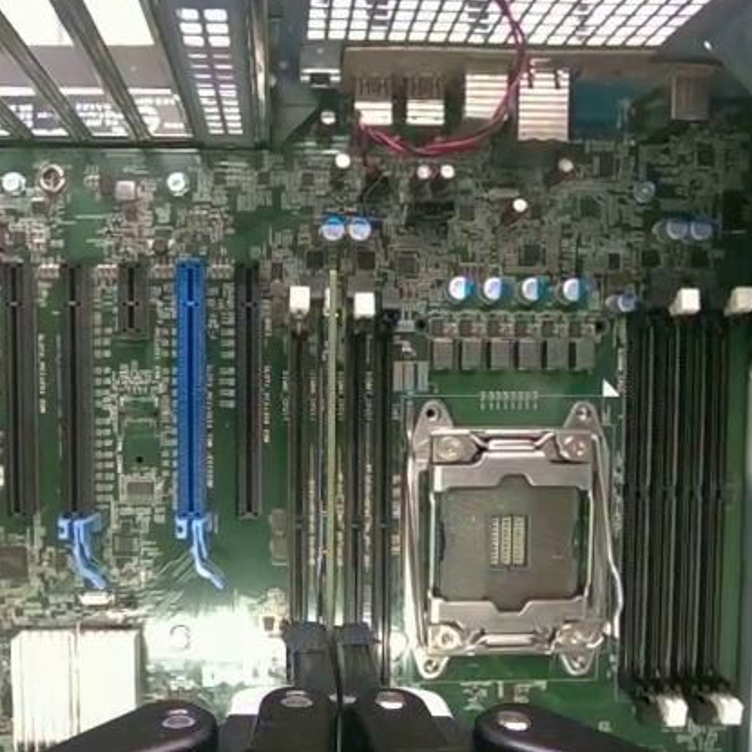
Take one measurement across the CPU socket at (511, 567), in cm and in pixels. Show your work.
Physical span ≈ 8.4 cm
Edge pixels: (508, 428), (513, 653)
Span in the image = √((513 - 508)² + (653 - 428)²) = 225 px
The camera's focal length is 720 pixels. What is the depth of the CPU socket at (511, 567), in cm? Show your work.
Depth = focal length · physical span / span in the image = 720 · 8.4 / 225 = 26.9 cm
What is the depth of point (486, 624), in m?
0.263
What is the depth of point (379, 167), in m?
0.258
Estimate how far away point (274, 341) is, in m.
0.260
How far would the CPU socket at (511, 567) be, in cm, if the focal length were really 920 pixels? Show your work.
Depth = focal length · physical span / span in the image = 920 · 8.4 / 225 = 34.3 cm
